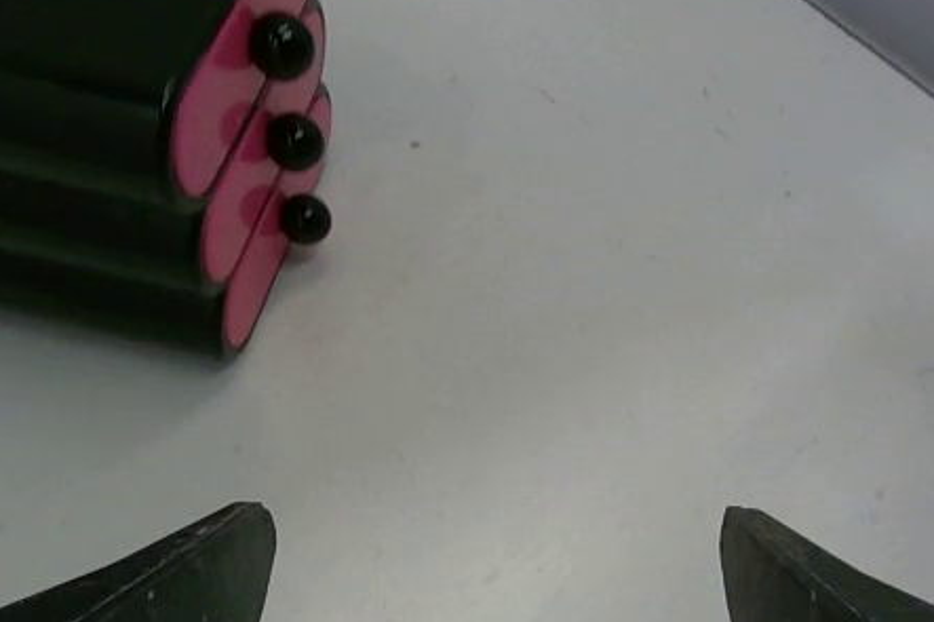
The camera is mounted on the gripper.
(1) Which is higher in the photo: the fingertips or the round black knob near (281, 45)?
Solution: the round black knob near (281, 45)
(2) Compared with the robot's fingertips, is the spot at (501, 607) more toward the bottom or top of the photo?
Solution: bottom
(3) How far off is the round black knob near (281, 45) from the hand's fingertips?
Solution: 12.3 inches
